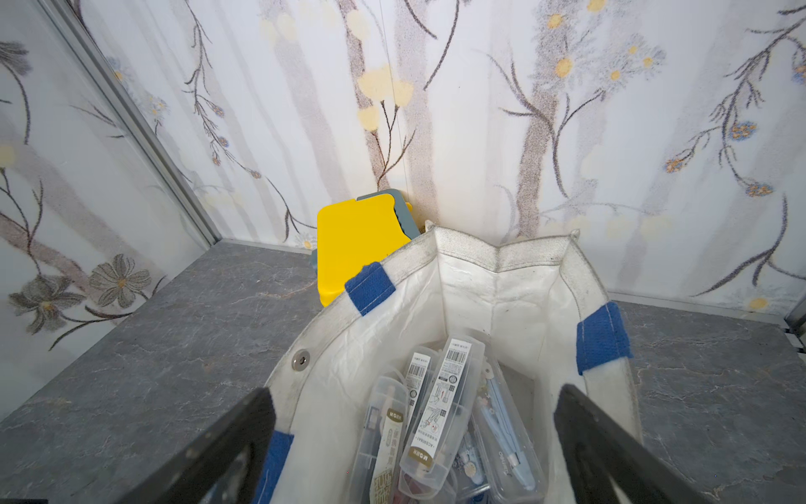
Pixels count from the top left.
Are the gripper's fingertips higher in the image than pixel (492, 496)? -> yes
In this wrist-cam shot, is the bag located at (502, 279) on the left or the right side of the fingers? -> right
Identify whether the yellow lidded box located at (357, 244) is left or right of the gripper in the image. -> left
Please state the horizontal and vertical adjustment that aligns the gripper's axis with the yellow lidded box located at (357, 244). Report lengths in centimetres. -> 8.0 centimetres to the left, 10.3 centimetres down
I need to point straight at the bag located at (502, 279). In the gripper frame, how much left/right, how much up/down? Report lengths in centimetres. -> 8.6 centimetres to the right, 5.8 centimetres down
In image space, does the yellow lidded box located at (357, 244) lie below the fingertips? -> no
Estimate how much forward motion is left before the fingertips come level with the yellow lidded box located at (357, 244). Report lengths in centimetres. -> 32.1 centimetres
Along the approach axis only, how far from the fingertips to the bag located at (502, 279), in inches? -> 6.4 inches
